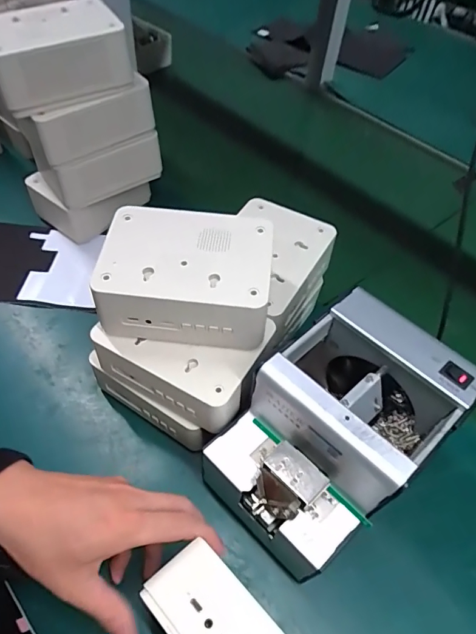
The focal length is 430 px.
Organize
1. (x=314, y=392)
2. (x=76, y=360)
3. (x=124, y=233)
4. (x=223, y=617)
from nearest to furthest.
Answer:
(x=223, y=617) → (x=314, y=392) → (x=124, y=233) → (x=76, y=360)

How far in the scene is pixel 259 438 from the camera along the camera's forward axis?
35.1 cm

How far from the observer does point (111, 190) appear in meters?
0.569

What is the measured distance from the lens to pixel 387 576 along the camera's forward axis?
357 mm

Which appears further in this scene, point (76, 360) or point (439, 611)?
point (76, 360)

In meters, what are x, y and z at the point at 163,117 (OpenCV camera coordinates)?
(-0.128, -0.325, 0.755)

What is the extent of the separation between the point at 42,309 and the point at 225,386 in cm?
30.0

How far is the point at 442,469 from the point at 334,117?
750mm

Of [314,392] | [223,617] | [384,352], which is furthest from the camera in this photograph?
[384,352]

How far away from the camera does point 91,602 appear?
260mm

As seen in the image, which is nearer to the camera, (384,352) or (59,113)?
(384,352)

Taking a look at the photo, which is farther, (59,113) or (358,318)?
(59,113)

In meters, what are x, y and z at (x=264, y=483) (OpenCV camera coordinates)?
(0.020, 0.128, 0.317)

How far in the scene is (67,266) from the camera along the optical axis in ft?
1.865

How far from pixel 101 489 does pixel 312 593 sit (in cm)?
20.8

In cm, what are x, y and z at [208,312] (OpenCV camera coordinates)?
(-2.3, -0.2, 33.0)

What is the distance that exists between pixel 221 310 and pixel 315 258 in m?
0.146

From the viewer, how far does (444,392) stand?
312 millimetres

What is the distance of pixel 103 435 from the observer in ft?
1.400

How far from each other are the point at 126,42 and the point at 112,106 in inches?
2.43

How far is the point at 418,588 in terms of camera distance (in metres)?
0.352

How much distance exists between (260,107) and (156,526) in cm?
98.4

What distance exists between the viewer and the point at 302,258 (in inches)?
17.45
